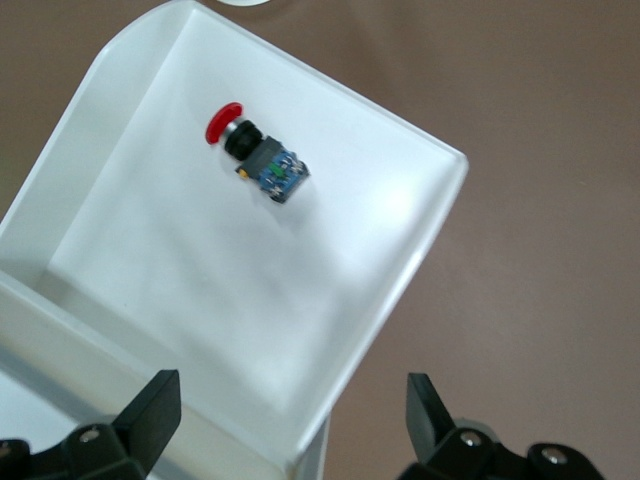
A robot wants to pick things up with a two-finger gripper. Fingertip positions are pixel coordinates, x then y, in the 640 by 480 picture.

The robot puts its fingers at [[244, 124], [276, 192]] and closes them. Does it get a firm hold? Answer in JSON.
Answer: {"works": false, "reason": "too_narrow"}

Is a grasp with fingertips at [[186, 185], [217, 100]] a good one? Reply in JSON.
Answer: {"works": false, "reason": "slips"}

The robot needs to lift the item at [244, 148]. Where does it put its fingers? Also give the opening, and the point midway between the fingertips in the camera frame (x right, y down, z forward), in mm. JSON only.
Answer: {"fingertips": [[235, 186], [285, 129]], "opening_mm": 60, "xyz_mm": [-49, -66, 306]}

